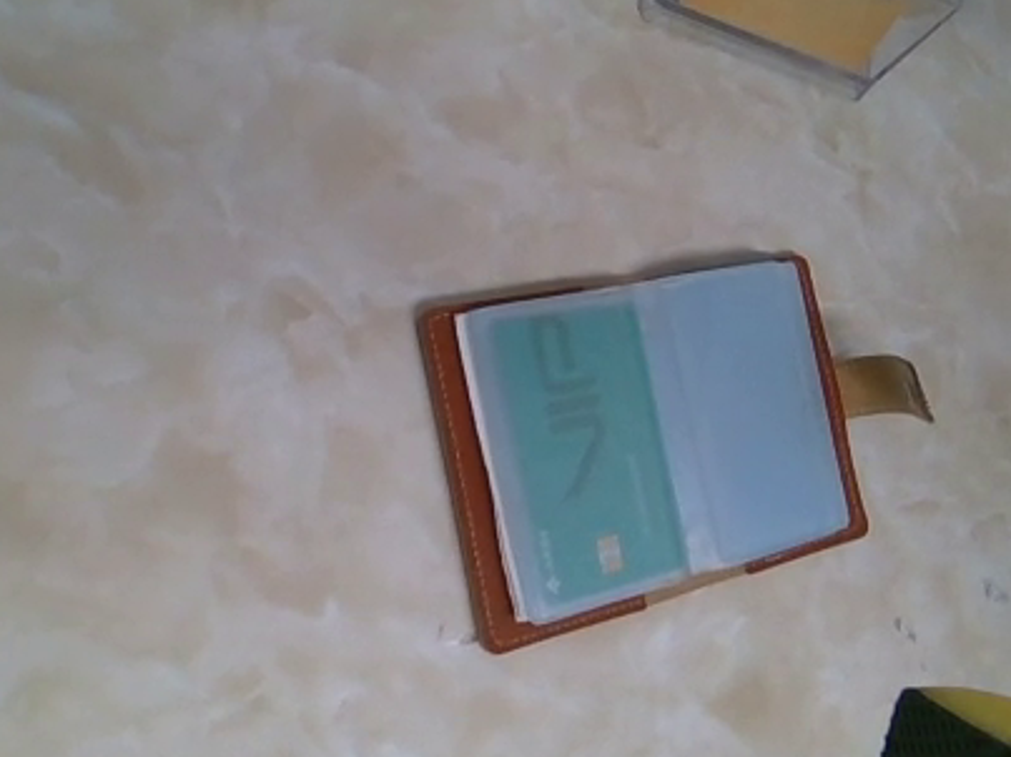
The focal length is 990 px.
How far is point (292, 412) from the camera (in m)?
0.277
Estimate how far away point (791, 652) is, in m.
0.336
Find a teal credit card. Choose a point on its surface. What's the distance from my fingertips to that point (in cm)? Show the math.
Where the fingertips would meet: pixel (400, 729), depth ≈ 9.4 cm
Teal credit card: pixel (585, 480), depth ≈ 30.0 cm
Forward = object depth - fingertip depth = 30.0 - 9.4 = 20.6 cm
Right of the fingertips ≈ 5.8 cm
Down from the fingertips ≈ -0.1 cm
Distance = sqrt(forward^2 + right^2 + down^2) = sqrt(20.6^2 + 5.8^2 + (-0.1)^2) = 21.4 cm
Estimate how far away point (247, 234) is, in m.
0.278
